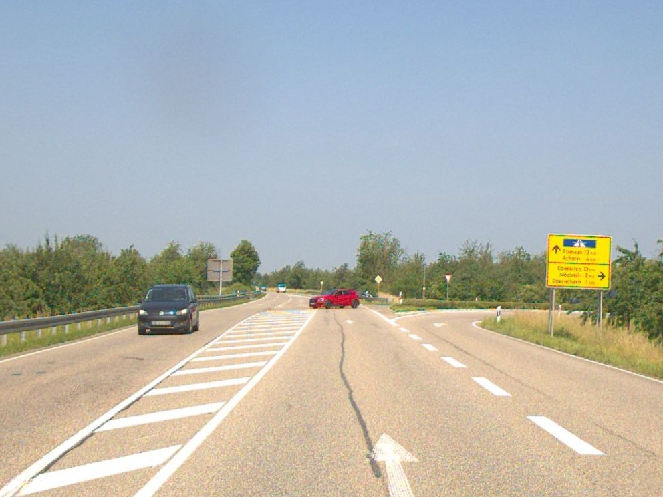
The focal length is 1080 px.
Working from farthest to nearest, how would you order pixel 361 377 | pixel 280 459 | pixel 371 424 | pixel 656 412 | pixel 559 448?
pixel 361 377, pixel 656 412, pixel 371 424, pixel 559 448, pixel 280 459

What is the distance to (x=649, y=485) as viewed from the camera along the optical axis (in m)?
8.96

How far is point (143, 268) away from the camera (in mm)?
76705

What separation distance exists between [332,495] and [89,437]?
13.6ft

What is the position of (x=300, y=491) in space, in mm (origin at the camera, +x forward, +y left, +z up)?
(8504, 246, -1834)

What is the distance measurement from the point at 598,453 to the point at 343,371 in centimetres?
1090

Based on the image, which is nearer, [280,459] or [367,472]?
[367,472]

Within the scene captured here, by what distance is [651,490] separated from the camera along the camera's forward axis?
875 cm

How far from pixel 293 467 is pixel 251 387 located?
8.13 m

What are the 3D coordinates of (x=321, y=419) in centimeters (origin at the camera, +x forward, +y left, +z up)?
(1342, 13, -203)

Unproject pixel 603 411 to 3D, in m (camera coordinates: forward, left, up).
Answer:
(15.03, -3.85, -2.20)

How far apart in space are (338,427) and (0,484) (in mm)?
4705

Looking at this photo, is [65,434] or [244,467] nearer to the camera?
[244,467]

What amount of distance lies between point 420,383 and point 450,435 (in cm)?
713

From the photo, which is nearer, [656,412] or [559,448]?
[559,448]

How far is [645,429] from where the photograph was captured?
12974 millimetres

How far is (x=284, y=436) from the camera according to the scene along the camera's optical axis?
1167 cm

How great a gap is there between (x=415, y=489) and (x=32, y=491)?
9.91 ft

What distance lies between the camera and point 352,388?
17749mm

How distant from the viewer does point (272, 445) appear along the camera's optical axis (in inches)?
433

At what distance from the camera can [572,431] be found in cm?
1258

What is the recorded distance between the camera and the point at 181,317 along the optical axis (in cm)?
3684

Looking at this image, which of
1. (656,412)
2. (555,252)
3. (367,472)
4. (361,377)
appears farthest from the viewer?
(555,252)
